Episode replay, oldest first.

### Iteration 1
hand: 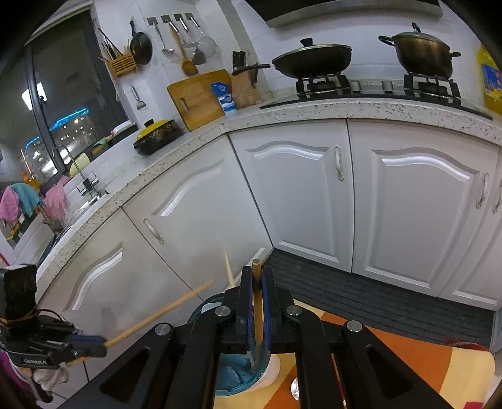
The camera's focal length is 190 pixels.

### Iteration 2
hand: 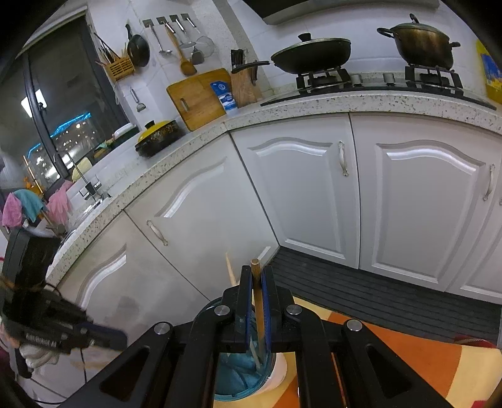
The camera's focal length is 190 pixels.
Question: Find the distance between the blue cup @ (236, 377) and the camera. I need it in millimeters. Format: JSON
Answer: {"value_mm": 176}

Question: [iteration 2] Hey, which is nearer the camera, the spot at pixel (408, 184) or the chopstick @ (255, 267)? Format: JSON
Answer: {"value": "chopstick @ (255, 267)"}

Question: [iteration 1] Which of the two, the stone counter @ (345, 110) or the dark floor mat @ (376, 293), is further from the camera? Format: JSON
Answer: {"value": "dark floor mat"}

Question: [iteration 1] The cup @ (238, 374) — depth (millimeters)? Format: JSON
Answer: {"value_mm": 172}

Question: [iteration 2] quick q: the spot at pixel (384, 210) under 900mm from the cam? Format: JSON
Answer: {"value": true}

